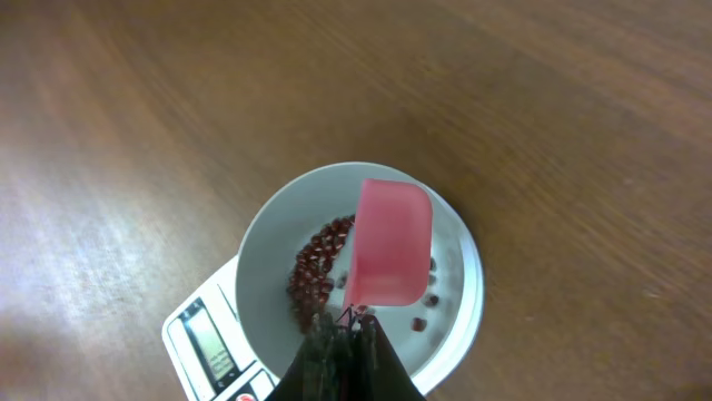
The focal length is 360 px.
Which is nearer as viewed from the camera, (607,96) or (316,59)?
(607,96)

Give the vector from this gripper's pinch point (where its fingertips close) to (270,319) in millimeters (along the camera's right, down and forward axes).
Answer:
(-46, 32, 106)

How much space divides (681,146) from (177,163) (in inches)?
16.21

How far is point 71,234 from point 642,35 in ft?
1.763

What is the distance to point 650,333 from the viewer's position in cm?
21.0

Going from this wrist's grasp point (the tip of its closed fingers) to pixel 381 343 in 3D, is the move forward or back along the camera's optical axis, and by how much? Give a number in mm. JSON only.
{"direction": "back", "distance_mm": 20}

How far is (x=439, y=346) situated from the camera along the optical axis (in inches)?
7.93

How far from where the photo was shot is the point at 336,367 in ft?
0.219

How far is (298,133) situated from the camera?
330 millimetres

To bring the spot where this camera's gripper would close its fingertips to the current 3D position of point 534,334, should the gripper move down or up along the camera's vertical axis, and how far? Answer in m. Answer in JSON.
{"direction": "down", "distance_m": 0.049}

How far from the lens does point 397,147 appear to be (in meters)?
0.299

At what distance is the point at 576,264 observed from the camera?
23.3 cm

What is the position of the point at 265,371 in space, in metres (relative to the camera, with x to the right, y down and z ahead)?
(-0.057, 0.112, 0.235)

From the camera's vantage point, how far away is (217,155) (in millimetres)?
344

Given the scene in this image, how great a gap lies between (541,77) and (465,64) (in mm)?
62

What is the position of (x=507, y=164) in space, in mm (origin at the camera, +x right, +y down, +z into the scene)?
(116, -27, 270)

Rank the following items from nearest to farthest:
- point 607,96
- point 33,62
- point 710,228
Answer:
point 710,228 < point 607,96 < point 33,62

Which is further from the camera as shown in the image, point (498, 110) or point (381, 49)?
point (381, 49)

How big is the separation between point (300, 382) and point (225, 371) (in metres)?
0.218

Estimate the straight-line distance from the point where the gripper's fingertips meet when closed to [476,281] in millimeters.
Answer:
141

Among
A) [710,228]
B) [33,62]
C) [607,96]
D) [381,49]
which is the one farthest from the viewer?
[33,62]

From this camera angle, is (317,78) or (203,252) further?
(317,78)

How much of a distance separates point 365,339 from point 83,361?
33.2cm

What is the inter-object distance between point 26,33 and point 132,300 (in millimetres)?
487

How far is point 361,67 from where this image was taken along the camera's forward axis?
341mm

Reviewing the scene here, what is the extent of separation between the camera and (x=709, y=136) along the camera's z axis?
0.796ft

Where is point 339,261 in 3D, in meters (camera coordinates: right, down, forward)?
(-0.008, 0.039, 0.228)
